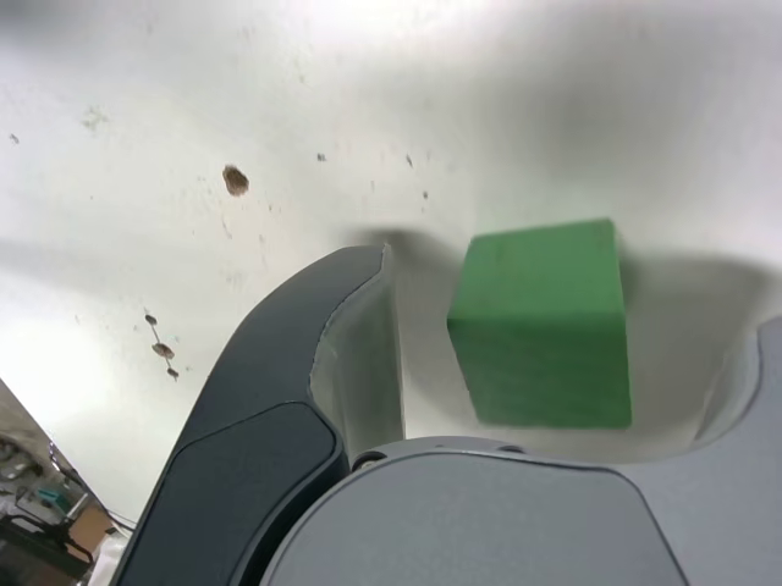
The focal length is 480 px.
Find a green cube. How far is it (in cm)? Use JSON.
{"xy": [535, 318], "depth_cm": 10.8}
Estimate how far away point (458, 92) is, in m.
0.121
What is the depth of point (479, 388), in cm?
12.5
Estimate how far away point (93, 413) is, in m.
0.305
